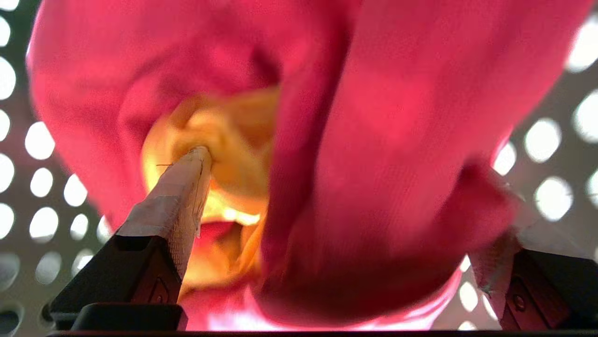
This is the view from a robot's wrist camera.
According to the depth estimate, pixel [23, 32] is 0.165 m from the camera.
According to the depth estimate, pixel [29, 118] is 0.172 m from the camera.
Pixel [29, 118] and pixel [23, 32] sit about 0.046 m from each other.
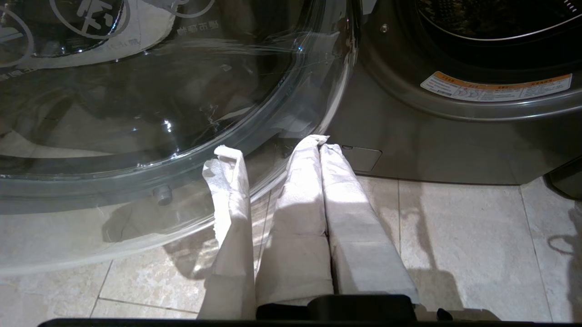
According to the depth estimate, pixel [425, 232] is 0.731 m from the camera.
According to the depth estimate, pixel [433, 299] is 0.662 m from the camera.
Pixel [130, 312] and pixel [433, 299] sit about 0.673 m from each other.
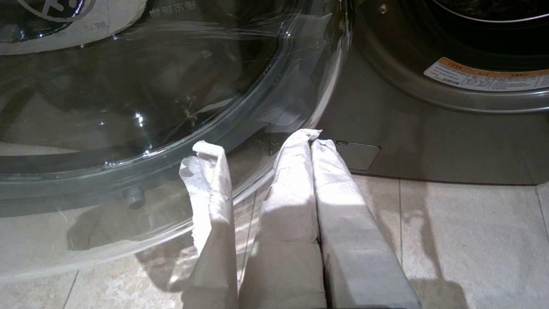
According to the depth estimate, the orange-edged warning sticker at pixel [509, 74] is 0.509 m from the camera.
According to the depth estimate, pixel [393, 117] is 0.579 m from the camera.
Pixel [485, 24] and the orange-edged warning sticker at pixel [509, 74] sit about 0.088 m from each other.
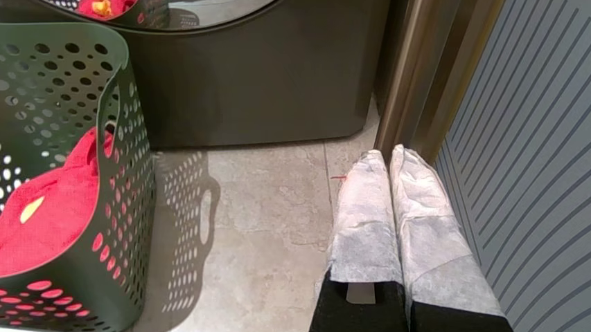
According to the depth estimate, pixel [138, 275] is 0.693 m from the camera.
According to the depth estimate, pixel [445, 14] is 0.221 m from the camera.
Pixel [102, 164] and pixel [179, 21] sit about 0.248 m from each other.
